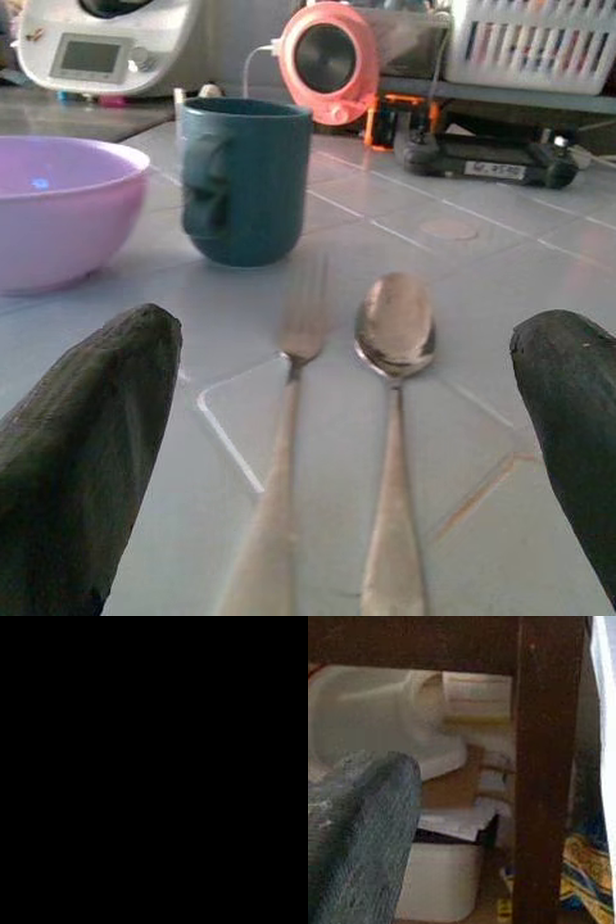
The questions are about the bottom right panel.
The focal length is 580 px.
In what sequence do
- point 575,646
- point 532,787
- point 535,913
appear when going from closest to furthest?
point 575,646 < point 532,787 < point 535,913

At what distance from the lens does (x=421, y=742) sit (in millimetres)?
1082

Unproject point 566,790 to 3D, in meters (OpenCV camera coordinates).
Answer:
(0.118, 0.023, 0.644)

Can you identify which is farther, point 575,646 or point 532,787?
point 532,787

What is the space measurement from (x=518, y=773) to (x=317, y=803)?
56.8 centimetres

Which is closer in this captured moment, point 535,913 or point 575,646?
point 575,646

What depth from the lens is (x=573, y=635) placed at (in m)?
0.533

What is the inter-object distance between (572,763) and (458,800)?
0.409 metres

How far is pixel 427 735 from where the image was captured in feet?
3.611

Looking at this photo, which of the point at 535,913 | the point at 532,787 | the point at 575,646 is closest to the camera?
the point at 575,646

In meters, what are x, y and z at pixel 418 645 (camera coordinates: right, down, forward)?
(-0.041, -0.122, 0.577)

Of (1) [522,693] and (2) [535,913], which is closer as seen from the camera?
(1) [522,693]

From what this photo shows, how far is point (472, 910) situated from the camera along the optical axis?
112.3cm

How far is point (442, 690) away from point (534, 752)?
61.5 centimetres

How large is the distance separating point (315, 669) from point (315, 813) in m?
1.260

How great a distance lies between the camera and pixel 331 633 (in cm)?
58.5

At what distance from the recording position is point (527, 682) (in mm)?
574

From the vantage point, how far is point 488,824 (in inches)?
39.38

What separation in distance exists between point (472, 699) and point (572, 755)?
546 mm

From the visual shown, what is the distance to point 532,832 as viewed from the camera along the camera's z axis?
27.17 inches

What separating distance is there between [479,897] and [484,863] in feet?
0.218

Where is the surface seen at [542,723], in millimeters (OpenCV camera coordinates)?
(84, -48, 598)

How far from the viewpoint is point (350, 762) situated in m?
0.092
